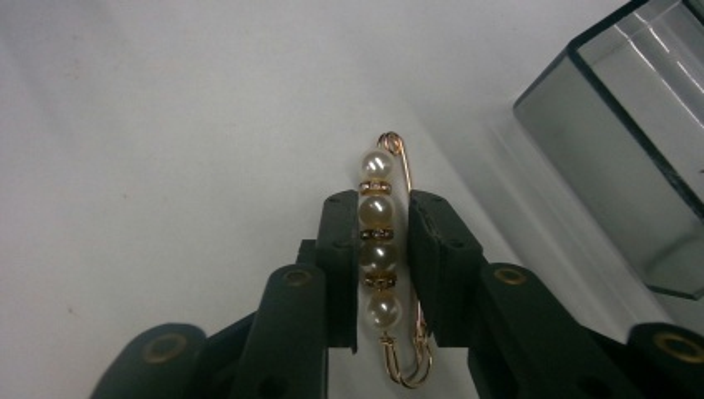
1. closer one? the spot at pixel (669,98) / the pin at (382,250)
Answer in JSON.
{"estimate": "pin at (382,250)"}
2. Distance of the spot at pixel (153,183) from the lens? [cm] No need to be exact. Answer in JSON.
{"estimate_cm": 12}
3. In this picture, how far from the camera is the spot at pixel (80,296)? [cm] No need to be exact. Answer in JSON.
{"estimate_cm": 12}
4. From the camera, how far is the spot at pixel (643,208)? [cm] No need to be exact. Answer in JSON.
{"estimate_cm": 8}
